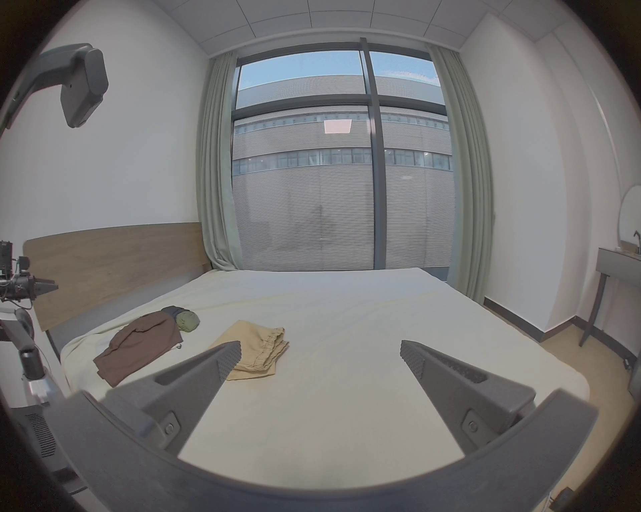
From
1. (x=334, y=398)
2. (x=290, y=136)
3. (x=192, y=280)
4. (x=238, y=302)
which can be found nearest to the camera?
(x=334, y=398)

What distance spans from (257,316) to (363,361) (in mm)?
499

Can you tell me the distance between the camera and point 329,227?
5.166 feet

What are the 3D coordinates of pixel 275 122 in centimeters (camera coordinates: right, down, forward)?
(-42.7, -130.7, 140.7)

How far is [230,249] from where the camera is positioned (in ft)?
4.825

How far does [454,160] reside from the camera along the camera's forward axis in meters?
1.162

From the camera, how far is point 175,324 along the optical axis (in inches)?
22.61

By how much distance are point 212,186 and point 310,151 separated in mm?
943

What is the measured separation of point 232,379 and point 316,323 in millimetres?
375

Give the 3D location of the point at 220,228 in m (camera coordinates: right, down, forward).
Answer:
(-0.887, -0.251, 1.417)

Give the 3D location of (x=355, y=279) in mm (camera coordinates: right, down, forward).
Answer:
(256, 162, 1208)

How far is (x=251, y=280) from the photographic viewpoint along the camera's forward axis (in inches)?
49.42

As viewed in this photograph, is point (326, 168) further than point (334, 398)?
Yes

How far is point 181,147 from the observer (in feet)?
3.676

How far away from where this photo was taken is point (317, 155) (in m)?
1.461

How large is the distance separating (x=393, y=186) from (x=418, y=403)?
59.01 inches

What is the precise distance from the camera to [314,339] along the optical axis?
22.88 inches

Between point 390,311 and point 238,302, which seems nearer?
point 390,311

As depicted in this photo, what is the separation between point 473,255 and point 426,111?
1468 mm

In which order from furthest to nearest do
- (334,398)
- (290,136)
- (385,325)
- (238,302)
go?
(290,136), (238,302), (385,325), (334,398)

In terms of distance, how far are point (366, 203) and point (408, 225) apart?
1.399 ft

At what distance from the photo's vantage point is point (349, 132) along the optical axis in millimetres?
1400

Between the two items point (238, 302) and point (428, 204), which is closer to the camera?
point (238, 302)
